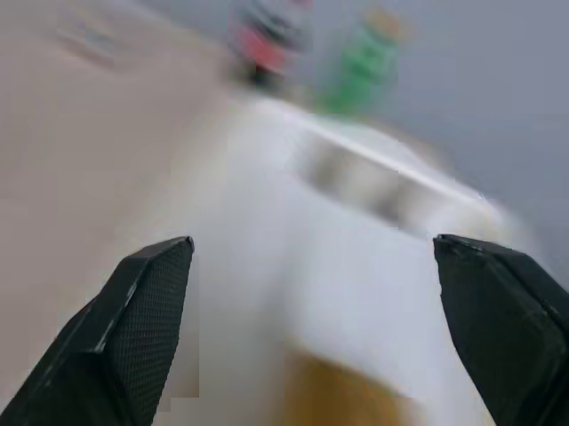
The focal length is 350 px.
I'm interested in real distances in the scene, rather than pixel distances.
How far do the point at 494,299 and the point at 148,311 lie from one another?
0.07 metres

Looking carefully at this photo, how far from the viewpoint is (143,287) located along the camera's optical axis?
0.229 feet

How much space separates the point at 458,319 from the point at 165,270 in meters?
0.07

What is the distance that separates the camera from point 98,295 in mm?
66

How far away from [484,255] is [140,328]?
7.5cm

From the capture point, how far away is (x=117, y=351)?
60mm

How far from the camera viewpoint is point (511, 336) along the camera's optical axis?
6.6 centimetres

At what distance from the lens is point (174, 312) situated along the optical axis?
8.8 centimetres

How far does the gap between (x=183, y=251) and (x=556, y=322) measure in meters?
0.08

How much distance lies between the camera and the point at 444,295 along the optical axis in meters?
0.10

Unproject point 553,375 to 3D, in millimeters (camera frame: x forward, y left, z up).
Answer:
(57, -46, -27)

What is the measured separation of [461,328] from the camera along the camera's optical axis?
84 millimetres

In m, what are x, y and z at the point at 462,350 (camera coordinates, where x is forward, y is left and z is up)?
(0.084, -0.045, -0.034)

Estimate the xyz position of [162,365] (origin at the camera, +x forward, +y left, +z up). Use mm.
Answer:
(78, 26, -35)

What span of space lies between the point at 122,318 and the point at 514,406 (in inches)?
2.96

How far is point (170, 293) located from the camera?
0.278 ft

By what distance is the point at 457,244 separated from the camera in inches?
3.48
